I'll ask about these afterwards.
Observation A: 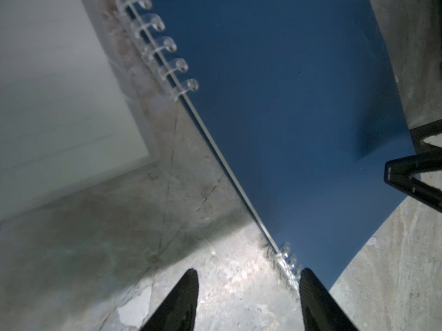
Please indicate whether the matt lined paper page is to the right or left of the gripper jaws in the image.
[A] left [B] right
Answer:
[A] left
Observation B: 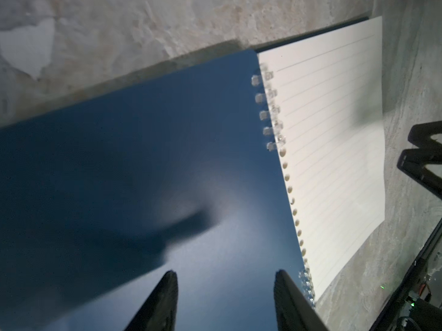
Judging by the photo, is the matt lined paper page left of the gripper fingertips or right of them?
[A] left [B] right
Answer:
[B] right
